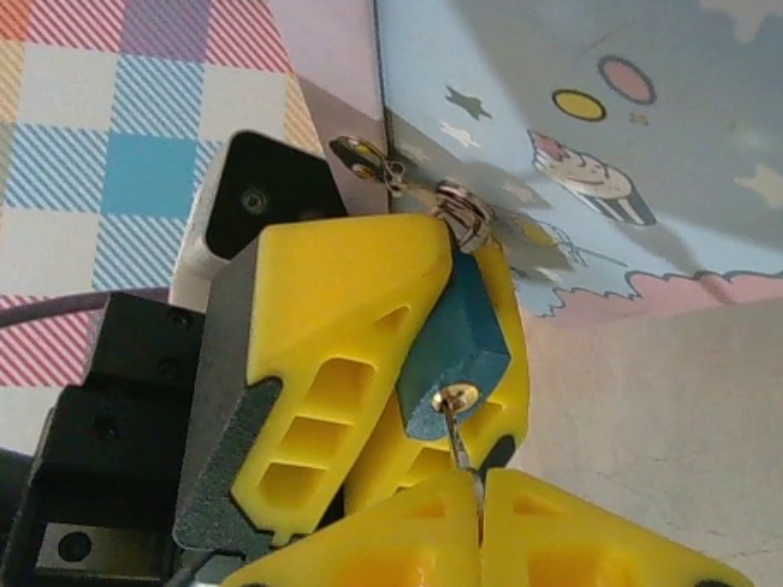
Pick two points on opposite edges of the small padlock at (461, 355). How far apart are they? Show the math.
Physical size ≈ 1.6 cm
Opposite edges: (416, 335), (503, 374)
Size in the image = √((503 - 416)² + (374 - 335)²) = 95 px
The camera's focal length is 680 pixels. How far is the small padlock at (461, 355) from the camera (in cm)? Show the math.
Distance = focal length × physical size / size in the image = 680 × 1.6 / 95 = 11.5 cm
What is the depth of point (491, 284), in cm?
11.8
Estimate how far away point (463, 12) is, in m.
0.064
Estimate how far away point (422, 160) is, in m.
0.114
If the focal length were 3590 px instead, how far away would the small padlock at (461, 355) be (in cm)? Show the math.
Distance = focal length × physical size / size in the image = 3590 × 1.6 / 95 = 60.5 cm
